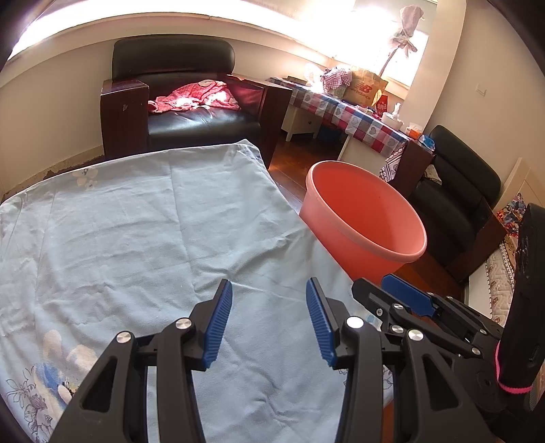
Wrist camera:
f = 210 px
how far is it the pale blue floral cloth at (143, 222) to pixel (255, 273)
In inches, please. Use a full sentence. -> A straight line from the pale blue floral cloth at (143, 222) to pixel (255, 273) would be 5.8 in long.
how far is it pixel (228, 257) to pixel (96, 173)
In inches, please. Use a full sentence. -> A straight line from pixel (228, 257) to pixel (96, 173) would be 10.1 in long.
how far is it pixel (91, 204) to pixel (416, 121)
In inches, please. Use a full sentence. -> A straight line from pixel (91, 204) to pixel (416, 121) would be 81.9 in long.
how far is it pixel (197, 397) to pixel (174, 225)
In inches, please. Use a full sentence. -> A straight line from pixel (197, 397) to pixel (174, 225) would be 7.2 in long.
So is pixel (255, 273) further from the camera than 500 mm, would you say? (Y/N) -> N
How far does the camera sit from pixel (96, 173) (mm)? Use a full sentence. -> Relative to the camera, pixel (96, 173) sits at a depth of 234 mm.
